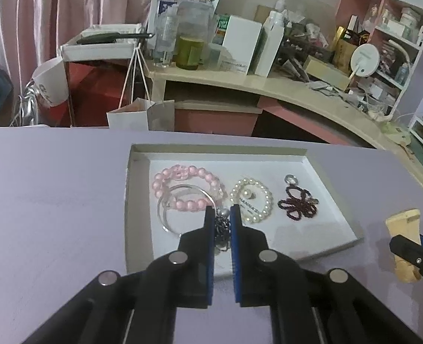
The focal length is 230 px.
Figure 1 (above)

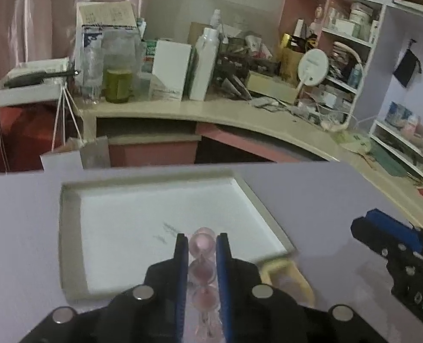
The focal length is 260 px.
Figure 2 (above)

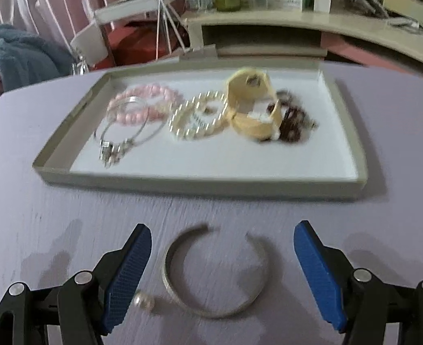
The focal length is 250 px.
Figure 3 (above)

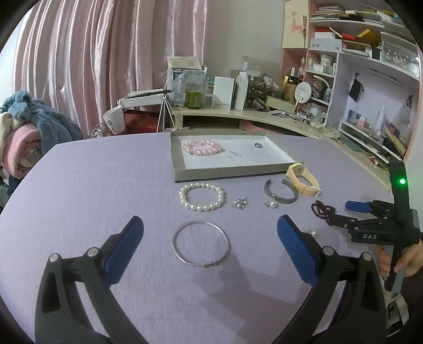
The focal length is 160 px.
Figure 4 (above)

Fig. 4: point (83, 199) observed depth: 219 mm
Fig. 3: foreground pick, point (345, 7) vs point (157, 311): point (157, 311)
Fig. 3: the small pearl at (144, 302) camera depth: 141 mm
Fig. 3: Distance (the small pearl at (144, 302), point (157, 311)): 10 mm
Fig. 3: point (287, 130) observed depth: 217 mm
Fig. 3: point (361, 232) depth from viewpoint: 152 mm
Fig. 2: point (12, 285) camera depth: 219 mm
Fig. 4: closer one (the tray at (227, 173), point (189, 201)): point (189, 201)
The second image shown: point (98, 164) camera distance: 706 mm
